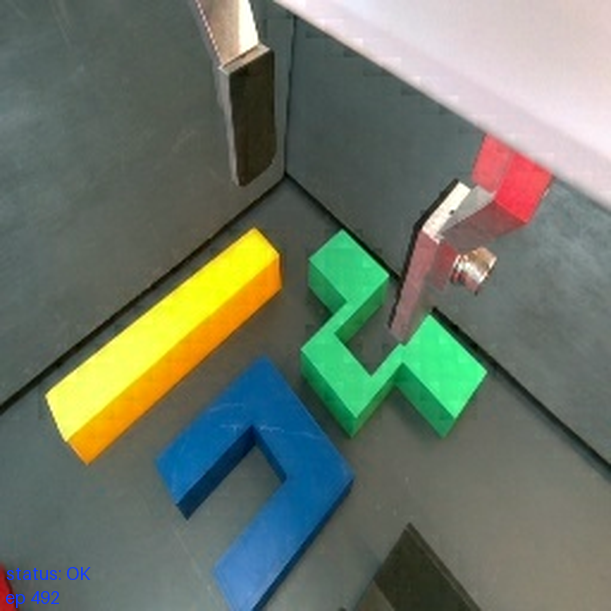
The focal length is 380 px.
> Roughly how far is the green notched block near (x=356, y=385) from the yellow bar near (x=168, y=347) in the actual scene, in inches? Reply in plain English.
Approximately 5.9 inches.
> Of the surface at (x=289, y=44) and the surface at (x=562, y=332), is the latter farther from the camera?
no
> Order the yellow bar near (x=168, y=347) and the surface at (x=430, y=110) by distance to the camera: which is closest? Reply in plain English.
Pretty sure it's the yellow bar near (x=168, y=347).
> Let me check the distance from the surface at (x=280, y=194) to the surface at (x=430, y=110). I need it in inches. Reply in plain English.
Roughly 6.8 inches in a straight line.
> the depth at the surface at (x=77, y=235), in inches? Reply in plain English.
About 12.8 inches.
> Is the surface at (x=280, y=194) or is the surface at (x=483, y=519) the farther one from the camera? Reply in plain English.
The surface at (x=280, y=194), by depth.
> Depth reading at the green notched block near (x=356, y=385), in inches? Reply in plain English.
I'd say 11.3 inches.
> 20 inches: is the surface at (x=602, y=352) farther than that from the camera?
no
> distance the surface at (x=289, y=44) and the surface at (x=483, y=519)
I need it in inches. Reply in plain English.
Straight line: 16.1 inches.
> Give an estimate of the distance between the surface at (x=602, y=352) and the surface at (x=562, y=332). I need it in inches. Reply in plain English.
Around 1.1 inches.
